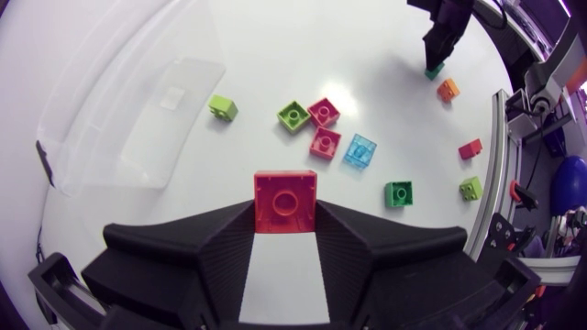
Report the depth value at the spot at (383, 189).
25.0 cm

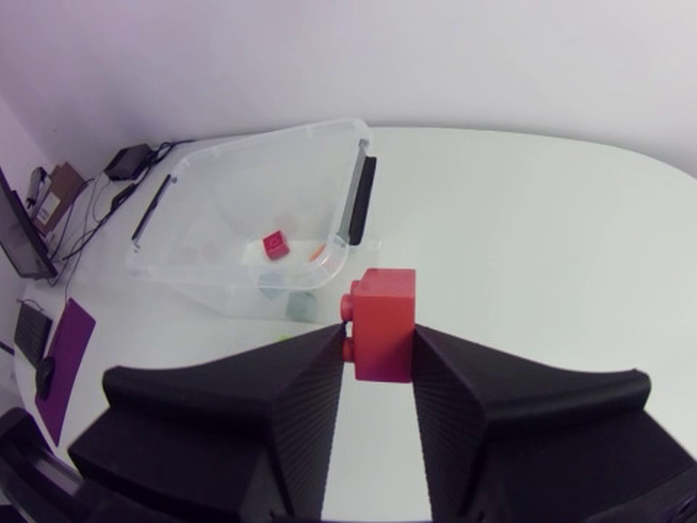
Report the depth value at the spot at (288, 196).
43.3 cm

